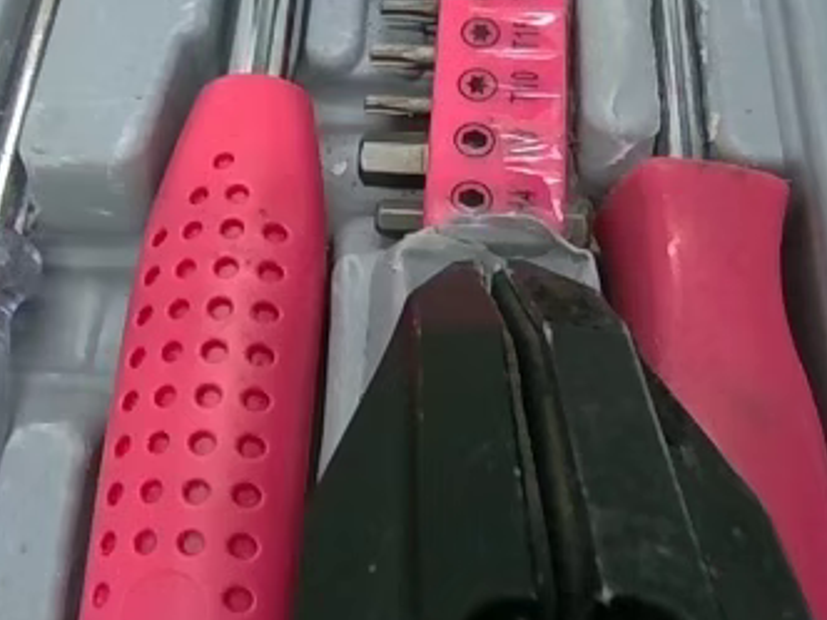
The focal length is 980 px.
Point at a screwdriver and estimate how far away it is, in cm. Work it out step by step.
Pixel: (688, 230)
Edges: (600, 243), (782, 213)
Apparent span = √((782 − 600)² + (243 − 213)²) = 184 px
Physical span ≈ 2.0 cm
Distance from the camera = focal length × physical span / apparent span = 980 × 2.0 / 184 = 10.7 cm
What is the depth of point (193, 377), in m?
0.100
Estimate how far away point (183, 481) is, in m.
0.095
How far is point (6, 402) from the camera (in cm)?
10.7
